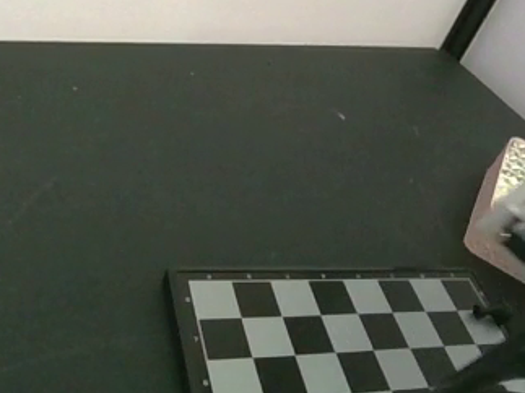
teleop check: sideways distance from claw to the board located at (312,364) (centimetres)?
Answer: right 4.2
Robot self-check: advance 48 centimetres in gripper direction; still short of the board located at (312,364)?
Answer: no
